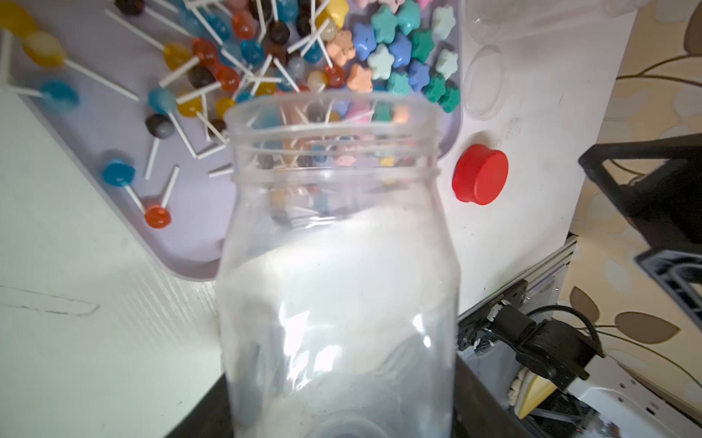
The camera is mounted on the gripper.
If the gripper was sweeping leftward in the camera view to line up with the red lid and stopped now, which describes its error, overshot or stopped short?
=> overshot
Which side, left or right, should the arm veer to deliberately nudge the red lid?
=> right
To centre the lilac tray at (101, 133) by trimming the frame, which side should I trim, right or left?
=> right
